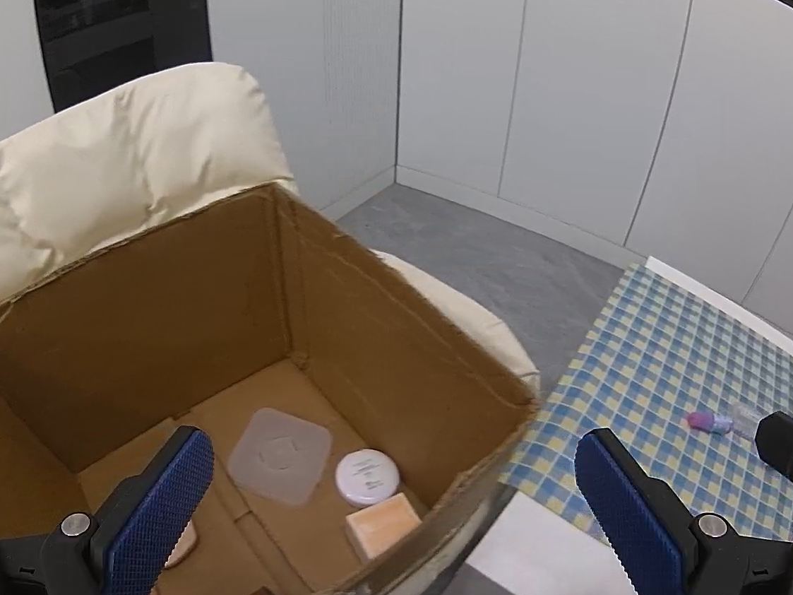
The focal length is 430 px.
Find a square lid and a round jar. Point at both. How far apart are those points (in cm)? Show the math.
Square lid: at (281, 455), depth ≈ 36.4 cm
Round jar: at (367, 474), depth ≈ 37.2 cm
Difference in the image plane ≈ 7.9 cm
Depth difference = 37.2 - 36.4 = 0.8 cm
Total distance = sqrt(difference in the image plane^2 + depth difference^2) = sqrt(7.9^2 + 0.8^2) = 7.9 cm
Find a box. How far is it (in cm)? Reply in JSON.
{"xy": [148, 339], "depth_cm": 33.5}
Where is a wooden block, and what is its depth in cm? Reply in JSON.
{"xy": [383, 529], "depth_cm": 30.7}
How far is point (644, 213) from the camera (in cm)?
116.9
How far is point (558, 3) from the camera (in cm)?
94.3
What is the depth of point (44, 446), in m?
0.293
